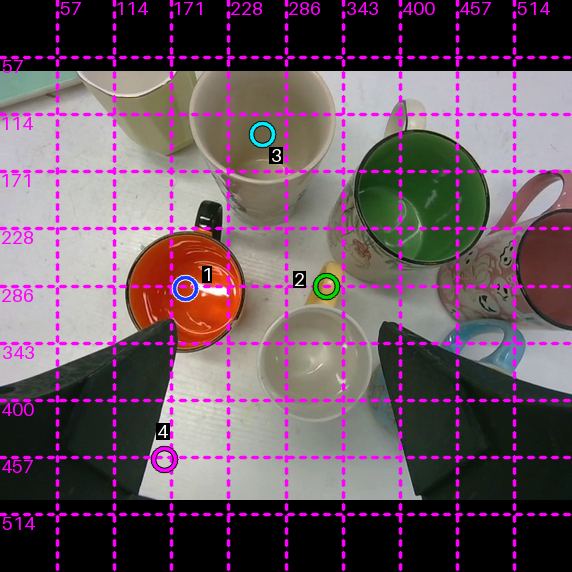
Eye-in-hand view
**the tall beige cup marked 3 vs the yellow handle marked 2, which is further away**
The tall beige cup.

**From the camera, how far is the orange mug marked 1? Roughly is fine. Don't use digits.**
Thirty-four centimetres.

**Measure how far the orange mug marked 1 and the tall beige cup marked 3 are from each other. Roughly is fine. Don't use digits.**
Sixteen centimetres.

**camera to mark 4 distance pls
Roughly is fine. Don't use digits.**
Thirty-two centimetres.

